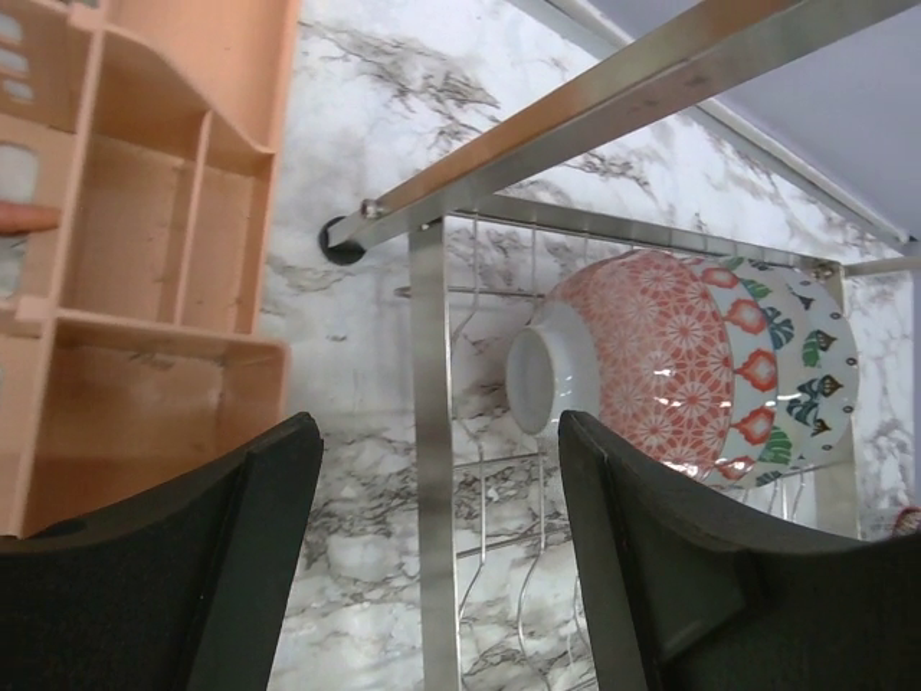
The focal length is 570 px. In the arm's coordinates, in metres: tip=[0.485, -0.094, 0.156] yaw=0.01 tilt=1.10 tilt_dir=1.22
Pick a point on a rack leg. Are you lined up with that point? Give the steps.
Rack leg: at (426, 244)
Spot straight below the gripper: (281, 420)
Gap right in the picture: about 0.036 m
Gap up in the picture: about 0.072 m
Picture right, in the arm's axes = (cos(yaw), sin(yaw)) = (cos(0.01), sin(0.01)) = (1.000, 0.010)
Picture up, in the arm's axes = (-sin(yaw), cos(yaw)) = (-0.010, 1.000)
Move = gap right * picture right + gap up * picture up = 0.036 * (1.000, 0.010) + 0.072 * (-0.010, 1.000) = (0.035, 0.072) m
New position = tip + move = (0.485, -0.094) + (0.035, 0.072) = (0.520, -0.022) m
Distance to move = sqrt(0.035^2 + 0.072^2) = 0.080 m
Lined up (within 0.02 m)? 0.080 >= 0.02, so no
